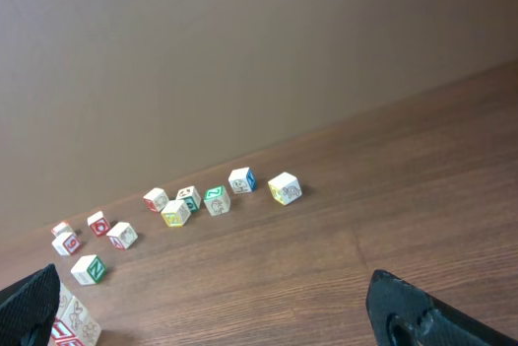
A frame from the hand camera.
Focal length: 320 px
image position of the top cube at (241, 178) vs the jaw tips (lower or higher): Higher.
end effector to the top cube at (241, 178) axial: 14.7in.
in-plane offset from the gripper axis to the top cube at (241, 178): 1.6in to the right and 6.0in down.
